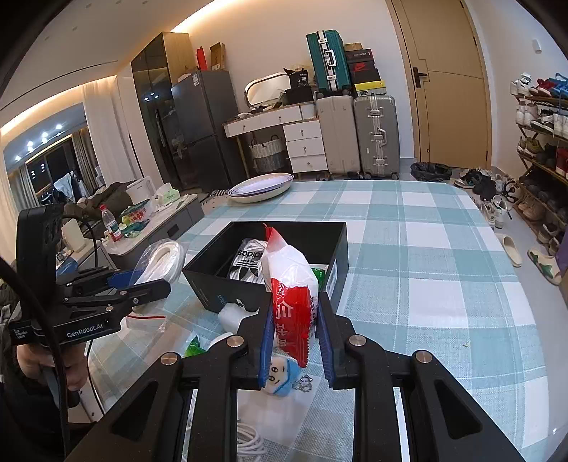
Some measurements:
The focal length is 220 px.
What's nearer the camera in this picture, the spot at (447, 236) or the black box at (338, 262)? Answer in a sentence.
The black box at (338, 262) is closer.
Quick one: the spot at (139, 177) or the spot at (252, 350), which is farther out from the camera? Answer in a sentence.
The spot at (139, 177) is farther.
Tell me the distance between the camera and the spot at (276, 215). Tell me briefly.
Looks like 0.55 m.
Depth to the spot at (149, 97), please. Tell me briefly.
Depth: 2.50 m.
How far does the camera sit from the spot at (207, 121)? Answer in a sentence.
It's 2.26 m away.
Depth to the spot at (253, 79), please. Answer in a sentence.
I'd estimate 2.26 m.
